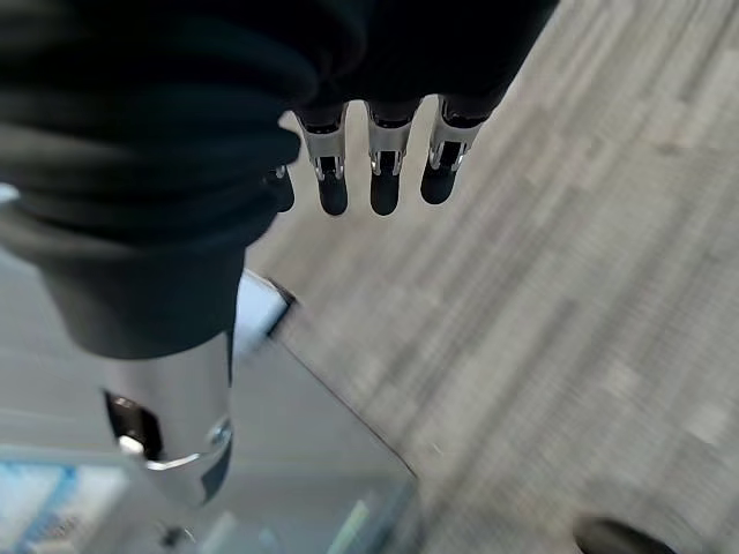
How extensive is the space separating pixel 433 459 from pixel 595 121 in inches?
29.10

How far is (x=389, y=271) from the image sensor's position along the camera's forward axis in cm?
84.7

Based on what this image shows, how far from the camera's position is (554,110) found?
79.6 cm

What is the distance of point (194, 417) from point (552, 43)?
1.128 metres

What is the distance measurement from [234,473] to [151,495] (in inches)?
2.62

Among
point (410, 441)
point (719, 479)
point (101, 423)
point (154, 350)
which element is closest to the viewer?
point (154, 350)

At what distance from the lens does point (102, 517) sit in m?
0.251

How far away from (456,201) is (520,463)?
542mm

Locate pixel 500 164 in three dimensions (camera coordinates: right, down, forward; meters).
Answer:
(0.332, -0.286, 0.807)

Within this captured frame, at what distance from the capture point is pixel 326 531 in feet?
1.467

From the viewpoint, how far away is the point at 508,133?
829 millimetres

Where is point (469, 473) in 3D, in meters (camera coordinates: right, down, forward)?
(0.195, 0.296, 0.597)

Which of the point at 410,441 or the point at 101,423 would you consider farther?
the point at 410,441

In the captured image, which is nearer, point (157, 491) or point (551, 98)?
point (157, 491)

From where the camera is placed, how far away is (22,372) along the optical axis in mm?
258

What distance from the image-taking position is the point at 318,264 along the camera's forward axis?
97.3cm

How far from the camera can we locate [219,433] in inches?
3.19

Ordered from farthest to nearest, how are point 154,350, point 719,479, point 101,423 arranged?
1. point 719,479
2. point 101,423
3. point 154,350

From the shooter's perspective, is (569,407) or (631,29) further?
(631,29)

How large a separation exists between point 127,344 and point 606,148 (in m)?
0.888

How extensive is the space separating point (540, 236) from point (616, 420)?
341mm

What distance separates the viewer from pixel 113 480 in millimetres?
248

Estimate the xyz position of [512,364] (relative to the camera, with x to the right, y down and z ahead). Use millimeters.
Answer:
(280, 123, 631)
